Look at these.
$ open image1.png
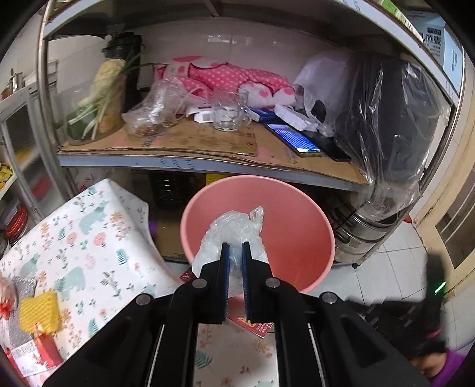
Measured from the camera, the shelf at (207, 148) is 32.7 cm away.
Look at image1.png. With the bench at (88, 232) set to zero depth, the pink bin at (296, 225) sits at 12.3 cm.
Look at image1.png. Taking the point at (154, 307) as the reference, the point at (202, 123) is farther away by 34.7 cm.
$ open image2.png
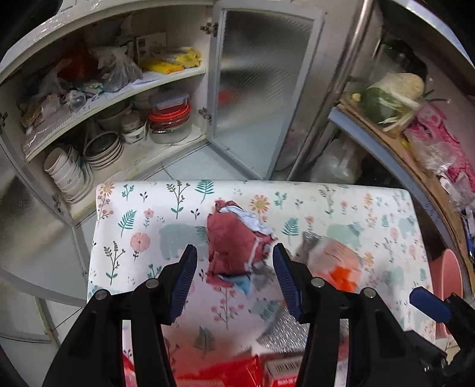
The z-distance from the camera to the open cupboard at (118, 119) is 70.2 cm.
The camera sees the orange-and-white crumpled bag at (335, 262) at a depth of 11.8 cm.
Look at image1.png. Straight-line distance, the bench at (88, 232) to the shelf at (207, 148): 25.3 cm.
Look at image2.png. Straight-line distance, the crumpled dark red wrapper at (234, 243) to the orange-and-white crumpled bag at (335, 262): 7.8 cm.
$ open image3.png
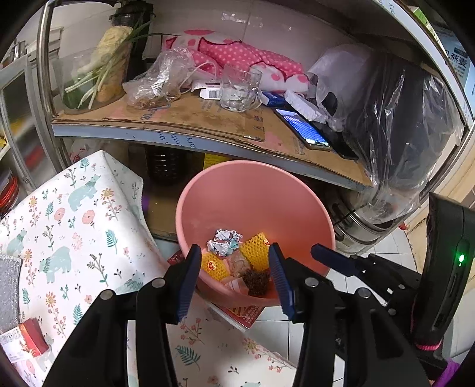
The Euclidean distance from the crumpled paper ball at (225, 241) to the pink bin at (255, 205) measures 10.5 cm.
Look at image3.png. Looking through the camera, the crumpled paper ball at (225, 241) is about 38.9 cm away.
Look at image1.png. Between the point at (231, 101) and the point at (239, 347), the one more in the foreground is the point at (239, 347).
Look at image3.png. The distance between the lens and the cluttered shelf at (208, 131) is 29.1 cm.
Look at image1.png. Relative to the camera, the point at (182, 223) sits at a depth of 23.1 cm.
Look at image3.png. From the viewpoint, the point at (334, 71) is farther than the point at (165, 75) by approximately 10.6 cm.
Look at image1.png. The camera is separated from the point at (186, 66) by 44.8 cm.
